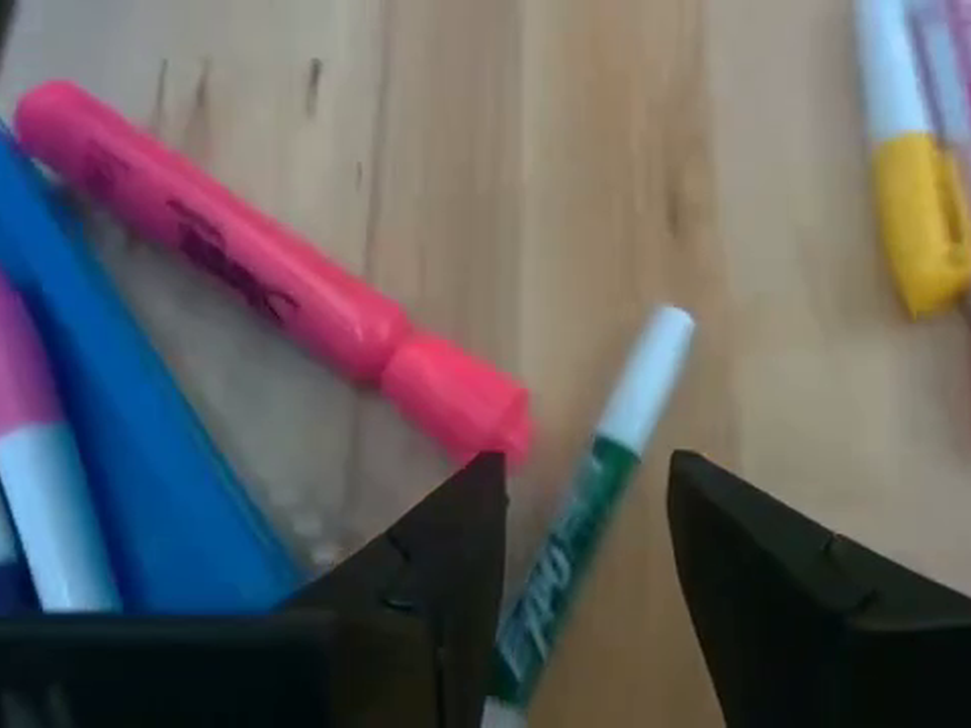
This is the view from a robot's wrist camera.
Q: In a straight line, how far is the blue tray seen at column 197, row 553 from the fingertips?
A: 7.5 cm
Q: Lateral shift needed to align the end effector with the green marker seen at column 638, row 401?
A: 1.0 cm to the right
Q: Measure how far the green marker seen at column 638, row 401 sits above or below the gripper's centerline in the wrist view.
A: 0.7 cm up
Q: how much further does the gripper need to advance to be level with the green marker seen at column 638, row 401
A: 1.9 cm
